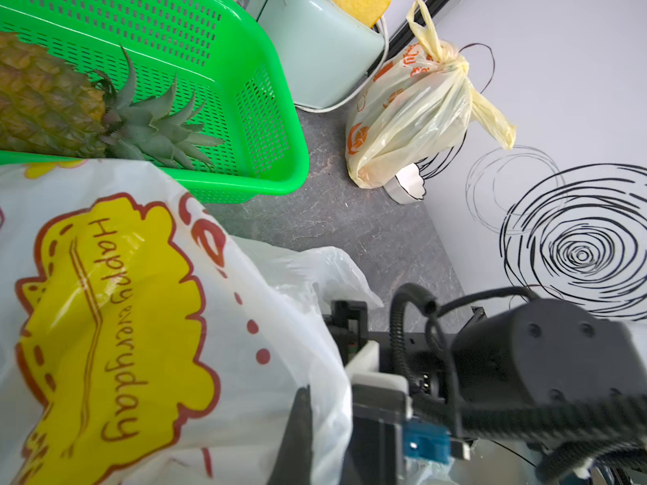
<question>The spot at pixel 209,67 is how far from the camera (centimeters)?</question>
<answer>About 39.0 centimeters</answer>
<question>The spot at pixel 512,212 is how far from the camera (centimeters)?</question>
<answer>About 68.8 centimeters</answer>
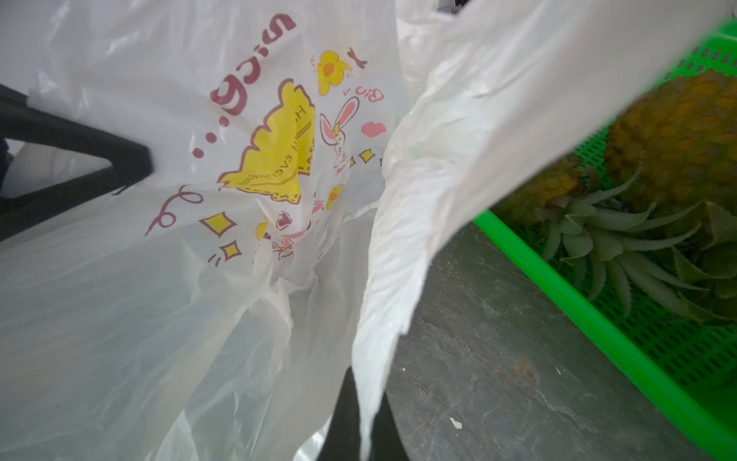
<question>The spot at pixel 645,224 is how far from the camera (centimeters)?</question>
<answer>About 19.3 centimeters</answer>
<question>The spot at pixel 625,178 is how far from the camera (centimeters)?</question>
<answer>About 22.8 centimeters</answer>
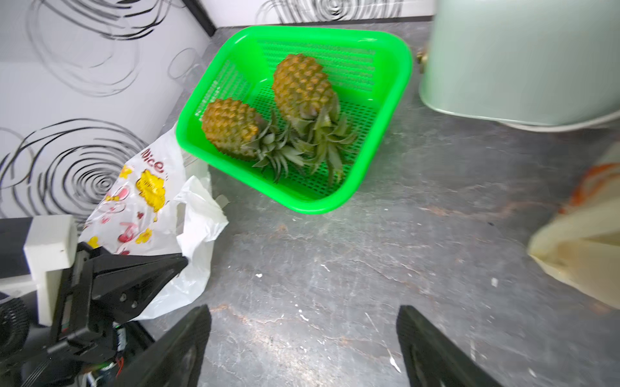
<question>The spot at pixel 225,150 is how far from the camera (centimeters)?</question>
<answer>About 39.3 centimeters</answer>
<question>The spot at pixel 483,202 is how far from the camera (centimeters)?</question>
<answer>About 28.4 centimeters</answer>
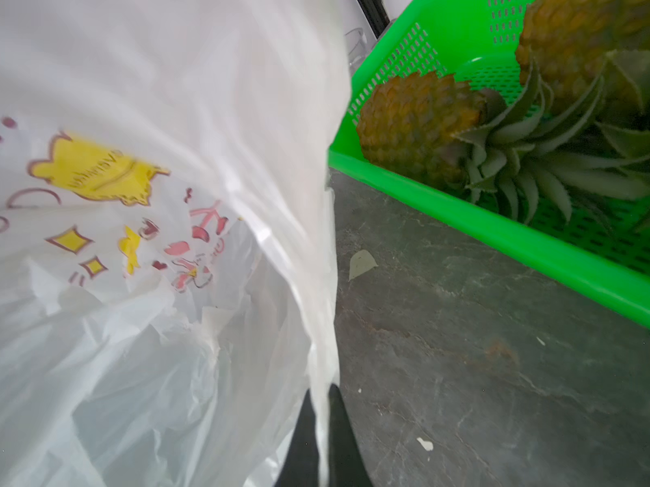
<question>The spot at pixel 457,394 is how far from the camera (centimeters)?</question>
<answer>About 20.2 centimeters</answer>
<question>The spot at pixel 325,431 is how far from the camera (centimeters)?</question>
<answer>About 7.2 centimeters</answer>
